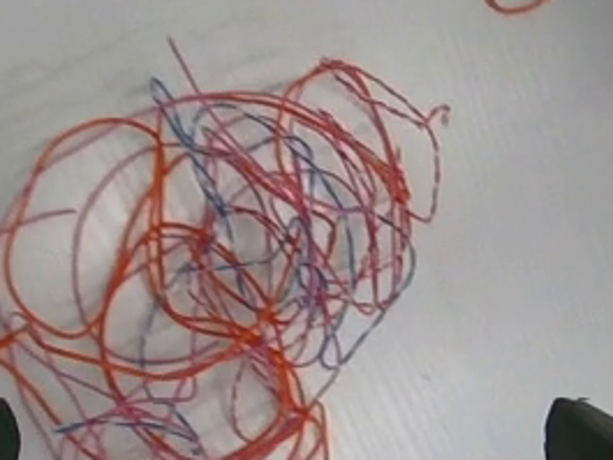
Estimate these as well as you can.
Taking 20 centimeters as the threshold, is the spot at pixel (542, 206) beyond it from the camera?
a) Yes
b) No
a
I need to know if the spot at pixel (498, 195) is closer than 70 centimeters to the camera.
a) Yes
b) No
a
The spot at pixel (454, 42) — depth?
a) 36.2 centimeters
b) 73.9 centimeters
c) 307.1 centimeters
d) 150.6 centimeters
a
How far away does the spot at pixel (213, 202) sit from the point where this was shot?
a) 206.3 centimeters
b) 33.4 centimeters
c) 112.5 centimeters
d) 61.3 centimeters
b
